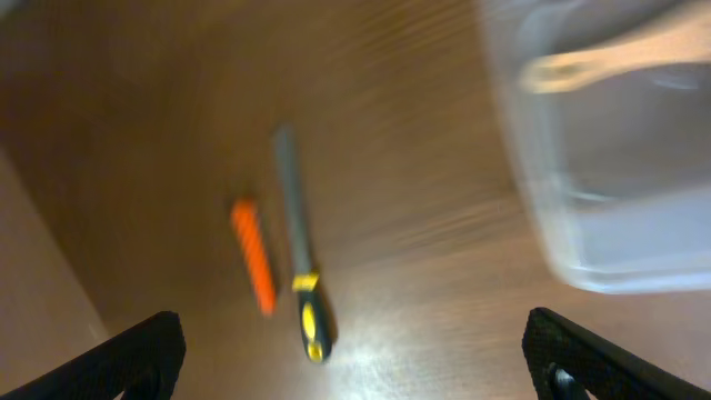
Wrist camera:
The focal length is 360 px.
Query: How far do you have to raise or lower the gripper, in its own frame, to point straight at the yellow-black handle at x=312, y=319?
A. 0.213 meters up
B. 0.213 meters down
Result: B
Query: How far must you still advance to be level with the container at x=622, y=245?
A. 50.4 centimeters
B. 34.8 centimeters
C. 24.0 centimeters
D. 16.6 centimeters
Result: D
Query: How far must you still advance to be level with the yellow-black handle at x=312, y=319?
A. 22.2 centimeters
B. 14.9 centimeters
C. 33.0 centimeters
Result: A
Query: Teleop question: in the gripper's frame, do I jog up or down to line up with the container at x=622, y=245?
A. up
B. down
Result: B
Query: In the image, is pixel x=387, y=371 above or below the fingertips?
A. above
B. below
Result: B
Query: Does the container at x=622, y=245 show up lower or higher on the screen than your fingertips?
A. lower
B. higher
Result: B
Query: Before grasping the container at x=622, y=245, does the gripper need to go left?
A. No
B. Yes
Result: A
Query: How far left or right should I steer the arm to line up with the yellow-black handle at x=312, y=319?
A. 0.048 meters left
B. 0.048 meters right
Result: A
